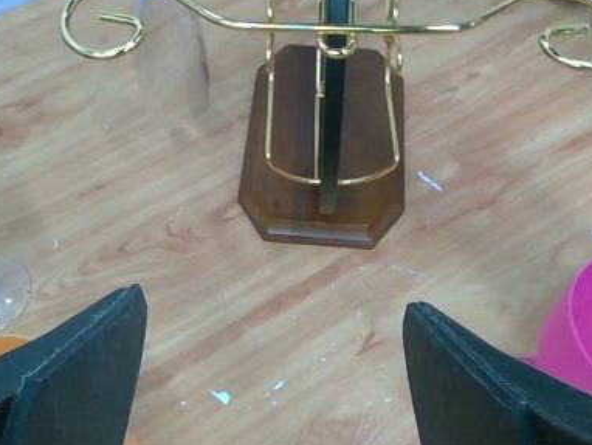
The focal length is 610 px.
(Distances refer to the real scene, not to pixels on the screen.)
Point [564, 391] is how far from point [240, 197]?
Answer: 43.3 cm
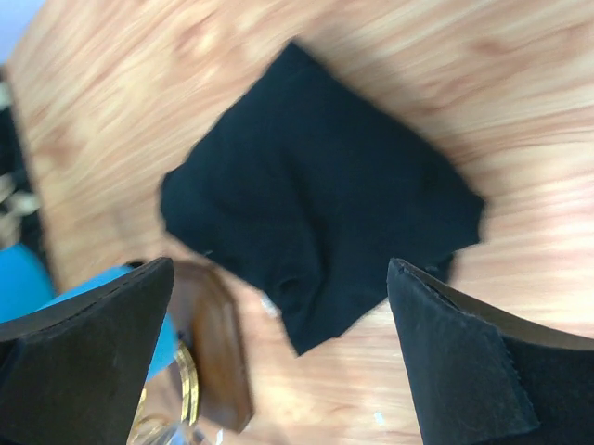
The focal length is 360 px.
Point [513, 363] is how far from point [509, 53]?
Answer: 19.7 cm
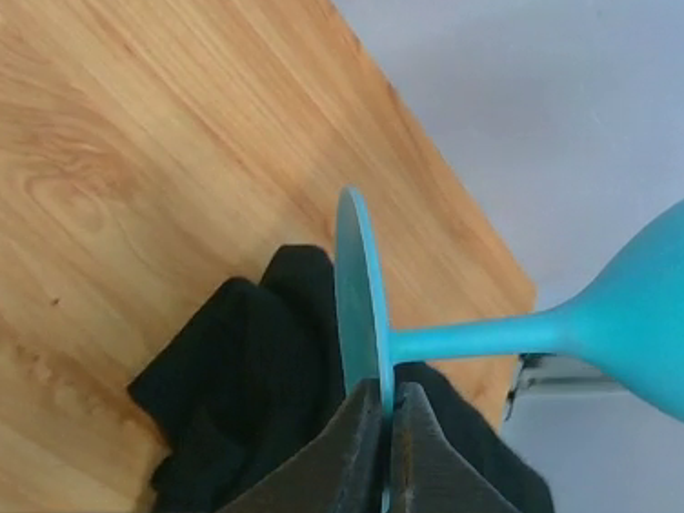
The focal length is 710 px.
Point [677, 482] is how far from point [219, 73]?
Answer: 30.6 cm
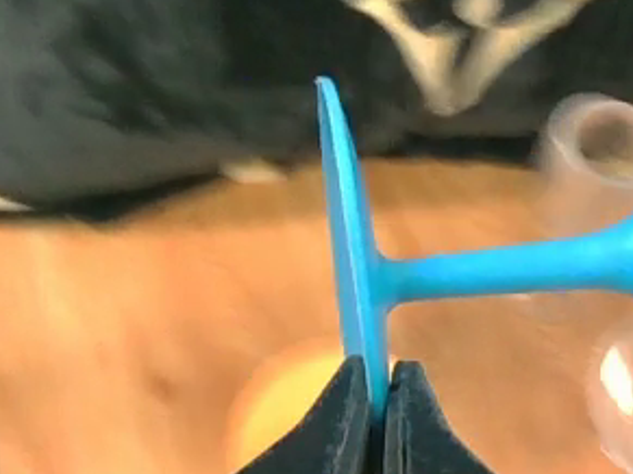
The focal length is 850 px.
Point [405, 401] is how far from point [225, 218]?
Answer: 52.4 cm
